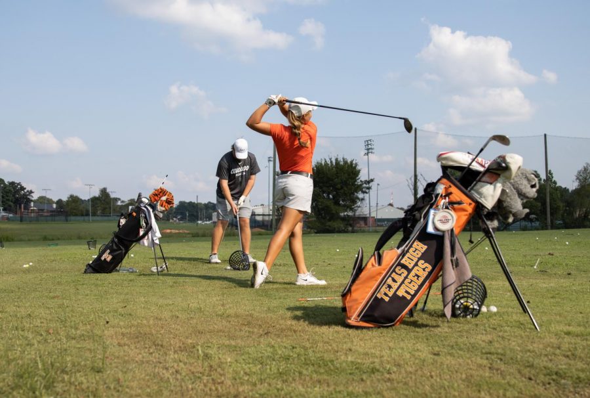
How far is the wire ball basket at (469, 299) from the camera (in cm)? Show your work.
Opposite edges: (473, 275), (473, 318)
Real size ≈ 31.7 cm
Size in the image = 318 - 275 = 43 px
Focal length ≈ 590 px
Distance = focal length · real size / size in the image = 590 · 31.7 / 43 = 435.0 cm
